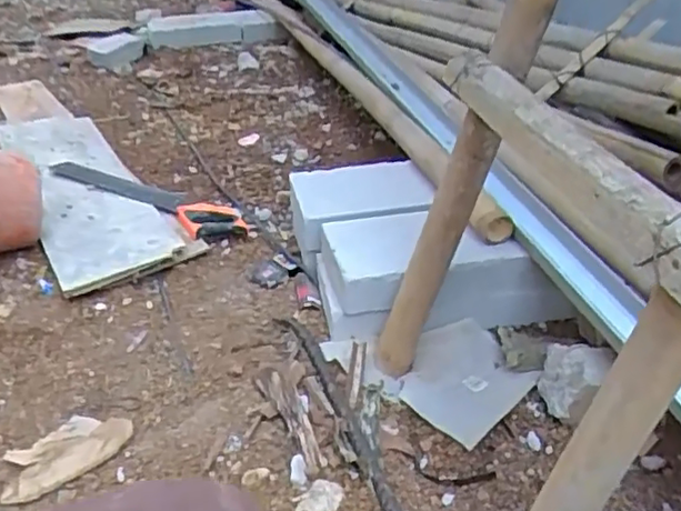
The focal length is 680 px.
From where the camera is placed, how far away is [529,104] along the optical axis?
767 millimetres

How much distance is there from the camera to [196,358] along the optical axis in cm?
112.6

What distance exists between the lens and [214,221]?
1.431 m

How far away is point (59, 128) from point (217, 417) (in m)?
1.098

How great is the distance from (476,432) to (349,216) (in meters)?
0.462

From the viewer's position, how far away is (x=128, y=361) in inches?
44.97

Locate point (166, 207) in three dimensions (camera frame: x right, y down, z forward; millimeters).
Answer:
(-379, -105, 1496)

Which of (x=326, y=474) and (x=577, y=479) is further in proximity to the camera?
(x=326, y=474)

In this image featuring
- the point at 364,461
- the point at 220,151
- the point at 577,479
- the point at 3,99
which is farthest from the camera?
the point at 3,99

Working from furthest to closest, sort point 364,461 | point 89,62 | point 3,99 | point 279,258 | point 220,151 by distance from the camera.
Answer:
point 89,62 → point 3,99 → point 220,151 → point 279,258 → point 364,461

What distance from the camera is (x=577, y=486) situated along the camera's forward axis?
0.697m

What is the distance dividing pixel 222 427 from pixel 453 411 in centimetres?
34.8

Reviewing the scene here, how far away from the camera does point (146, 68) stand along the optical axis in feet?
6.937

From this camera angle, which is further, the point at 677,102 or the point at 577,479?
the point at 677,102

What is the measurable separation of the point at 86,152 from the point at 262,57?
0.823 meters

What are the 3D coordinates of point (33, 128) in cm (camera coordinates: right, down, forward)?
(-77.9, -32.4, 176.4)

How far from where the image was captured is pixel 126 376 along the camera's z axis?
1.121 m

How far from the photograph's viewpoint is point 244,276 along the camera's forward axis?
52.39 inches

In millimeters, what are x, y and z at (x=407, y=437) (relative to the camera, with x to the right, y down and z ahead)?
(99, 269, 1001)

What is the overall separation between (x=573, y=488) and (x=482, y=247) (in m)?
0.525

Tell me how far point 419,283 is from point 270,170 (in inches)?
28.60

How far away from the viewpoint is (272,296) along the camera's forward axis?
4.160ft

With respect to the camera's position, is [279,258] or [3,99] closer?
[279,258]
